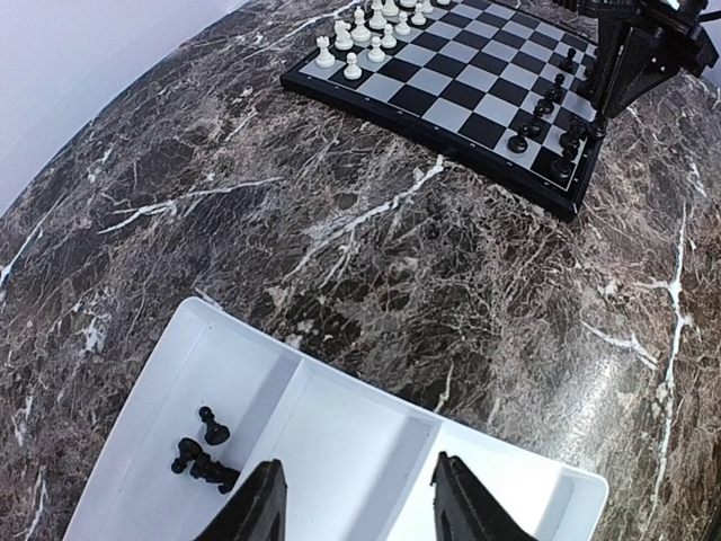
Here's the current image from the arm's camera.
hand-frame displacement to the board at (464,79): right 9.8cm; up 11.9cm; forward 29.0cm
fingertip-to-white tray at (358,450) distance: 12.2cm
fingertip-to-black pawn at (216,434) lateral offset: left 8.1cm
the black pawn at (216,434) z-depth: 20.3cm
